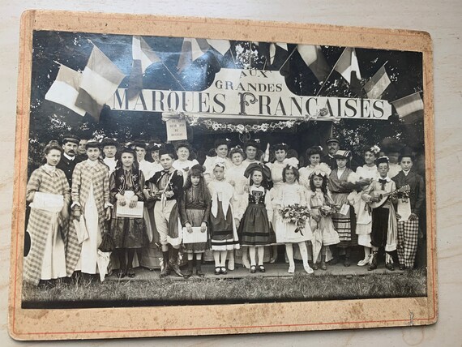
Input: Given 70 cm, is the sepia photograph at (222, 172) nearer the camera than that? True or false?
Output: True.
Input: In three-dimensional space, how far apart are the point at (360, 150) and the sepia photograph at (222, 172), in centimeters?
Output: 6.2 cm.
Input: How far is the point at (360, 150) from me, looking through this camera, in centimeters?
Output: 30.0 cm.
